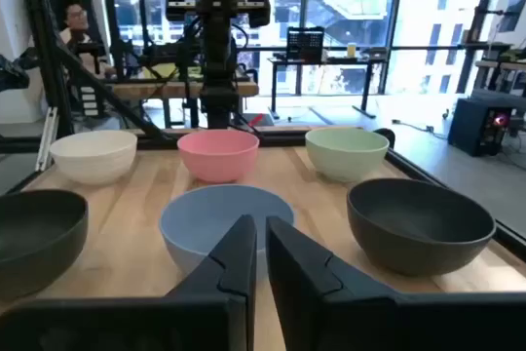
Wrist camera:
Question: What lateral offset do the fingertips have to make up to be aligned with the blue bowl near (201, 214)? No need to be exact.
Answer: Best guess: 6 centimetres left.

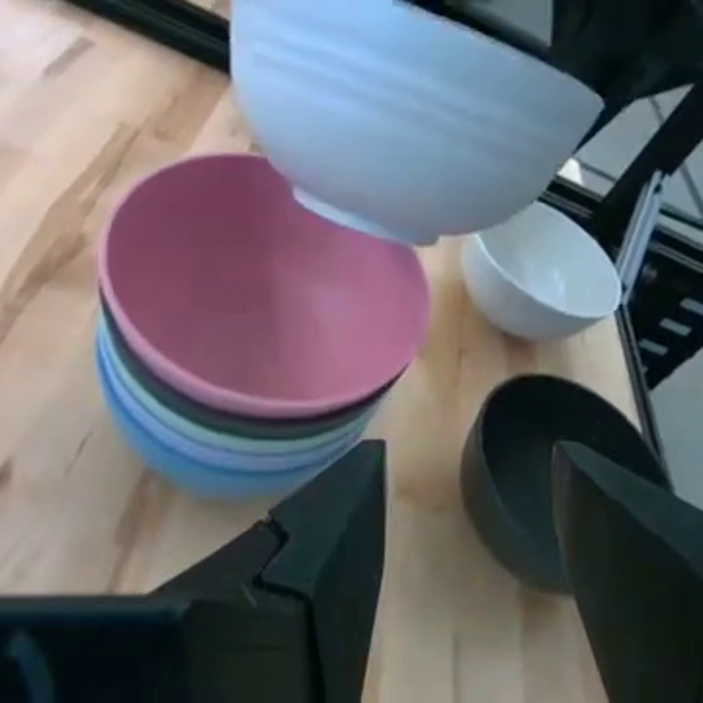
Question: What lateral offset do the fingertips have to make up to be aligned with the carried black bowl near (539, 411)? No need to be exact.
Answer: Best guess: 8 centimetres right.

